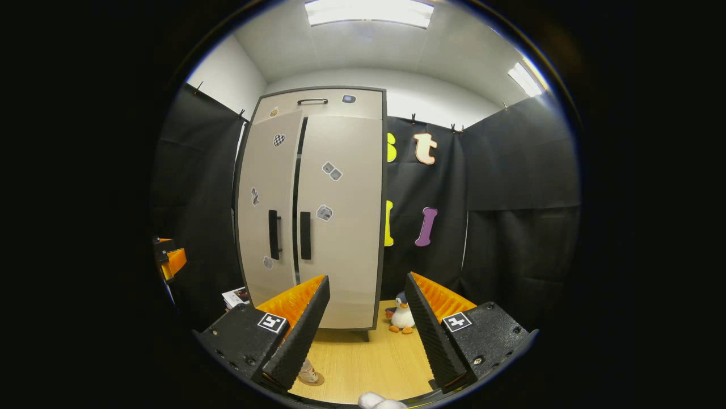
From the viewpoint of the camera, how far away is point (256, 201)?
0.437m

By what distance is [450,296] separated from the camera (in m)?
0.098

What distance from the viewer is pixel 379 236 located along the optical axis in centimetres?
48.2

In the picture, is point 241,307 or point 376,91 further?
point 376,91

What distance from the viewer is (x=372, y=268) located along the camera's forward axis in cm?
48.6

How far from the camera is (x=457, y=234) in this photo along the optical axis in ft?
3.509

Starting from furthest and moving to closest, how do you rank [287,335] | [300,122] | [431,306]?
[300,122], [431,306], [287,335]

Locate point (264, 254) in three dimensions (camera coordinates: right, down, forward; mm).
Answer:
(-304, 127, 447)

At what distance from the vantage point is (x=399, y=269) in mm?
1049

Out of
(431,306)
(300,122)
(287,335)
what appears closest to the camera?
(287,335)

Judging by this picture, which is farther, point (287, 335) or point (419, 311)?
point (419, 311)

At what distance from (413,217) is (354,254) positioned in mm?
651

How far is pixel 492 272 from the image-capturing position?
0.828 m

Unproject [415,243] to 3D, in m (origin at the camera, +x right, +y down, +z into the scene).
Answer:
(0.328, 0.180, 1.042)

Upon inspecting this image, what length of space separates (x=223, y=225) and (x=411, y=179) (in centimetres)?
117.2

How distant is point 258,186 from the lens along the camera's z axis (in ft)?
1.426

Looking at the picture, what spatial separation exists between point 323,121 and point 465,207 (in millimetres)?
1084

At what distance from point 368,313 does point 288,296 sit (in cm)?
50.4

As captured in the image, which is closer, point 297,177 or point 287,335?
point 287,335

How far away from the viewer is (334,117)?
0.431 meters

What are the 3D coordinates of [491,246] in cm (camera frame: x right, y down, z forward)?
(83.8, 20.8, 86.1)

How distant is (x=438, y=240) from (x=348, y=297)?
806mm

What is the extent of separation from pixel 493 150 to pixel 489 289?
41.68 inches
